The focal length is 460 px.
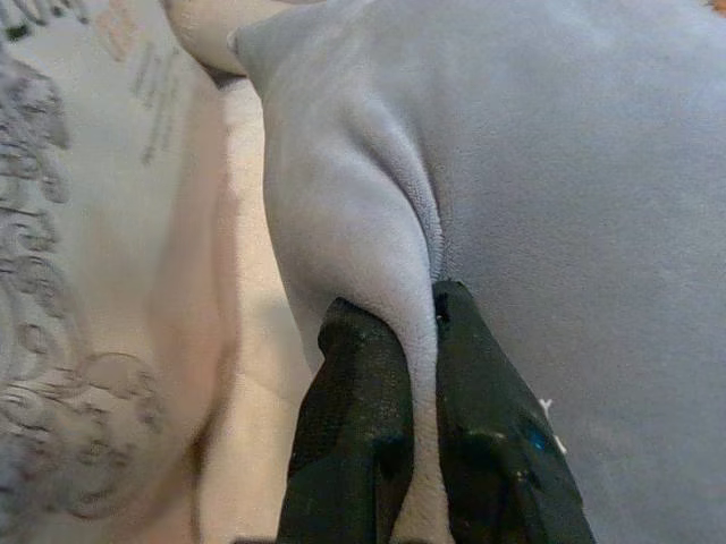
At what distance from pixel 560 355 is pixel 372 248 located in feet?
0.142

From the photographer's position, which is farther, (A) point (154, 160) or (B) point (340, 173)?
(A) point (154, 160)

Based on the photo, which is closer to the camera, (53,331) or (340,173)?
(340,173)

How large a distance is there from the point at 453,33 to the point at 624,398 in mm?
100

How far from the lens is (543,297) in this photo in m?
0.097

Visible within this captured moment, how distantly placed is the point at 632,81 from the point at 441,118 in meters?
0.045

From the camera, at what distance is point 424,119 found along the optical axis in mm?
112

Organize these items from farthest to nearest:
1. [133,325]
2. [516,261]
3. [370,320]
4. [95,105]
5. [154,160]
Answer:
[154,160], [95,105], [133,325], [516,261], [370,320]

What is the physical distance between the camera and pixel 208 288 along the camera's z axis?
0.437 meters

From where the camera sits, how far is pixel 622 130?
104 mm

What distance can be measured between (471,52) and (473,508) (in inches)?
4.24

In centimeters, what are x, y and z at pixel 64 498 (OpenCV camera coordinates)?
(-11.1, 8.2, 17.1)

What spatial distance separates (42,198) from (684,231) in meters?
0.281

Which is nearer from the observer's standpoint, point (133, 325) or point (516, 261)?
point (516, 261)

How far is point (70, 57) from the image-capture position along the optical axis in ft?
1.138

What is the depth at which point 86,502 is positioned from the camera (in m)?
0.182

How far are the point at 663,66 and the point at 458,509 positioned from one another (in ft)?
0.359

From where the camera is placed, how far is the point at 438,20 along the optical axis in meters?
0.130

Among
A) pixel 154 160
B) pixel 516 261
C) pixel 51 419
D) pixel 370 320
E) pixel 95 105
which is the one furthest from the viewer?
pixel 154 160

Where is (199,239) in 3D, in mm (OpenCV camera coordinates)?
(-174, -37, 483)

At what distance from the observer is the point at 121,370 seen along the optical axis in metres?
0.247

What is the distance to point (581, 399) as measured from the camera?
0.087 m

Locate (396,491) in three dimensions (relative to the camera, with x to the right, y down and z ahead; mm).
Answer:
(4, 30, 65)
